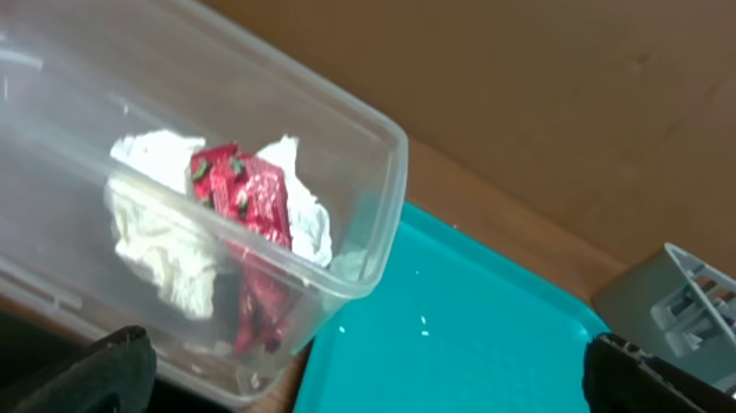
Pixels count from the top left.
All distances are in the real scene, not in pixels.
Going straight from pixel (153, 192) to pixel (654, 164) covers 25 in.
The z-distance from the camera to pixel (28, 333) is 8 in.
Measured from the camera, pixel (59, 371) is 3 in away.
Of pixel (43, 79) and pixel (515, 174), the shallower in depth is pixel (43, 79).
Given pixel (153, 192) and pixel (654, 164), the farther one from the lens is pixel (654, 164).
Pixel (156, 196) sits 7 in from the camera.
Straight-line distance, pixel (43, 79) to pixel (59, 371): 14 in.
